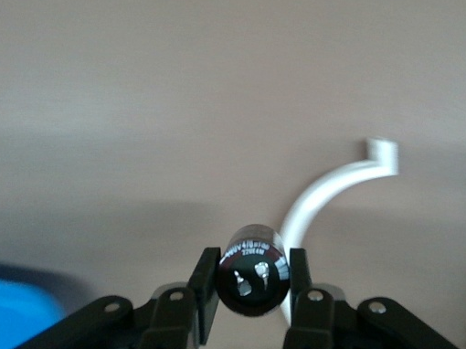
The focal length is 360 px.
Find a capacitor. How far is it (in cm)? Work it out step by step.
Pixel: (251, 279)
Edges: (217, 270), (288, 270)
Size in the image = 288 - 217 = 71 px
Real size ~ 2.8 cm
Depth = focal length * real size / size in the image = 360 * 2.8 / 71 = 14.2 cm
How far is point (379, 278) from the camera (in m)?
0.279
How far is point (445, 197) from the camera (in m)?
0.279
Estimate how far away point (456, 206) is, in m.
0.279
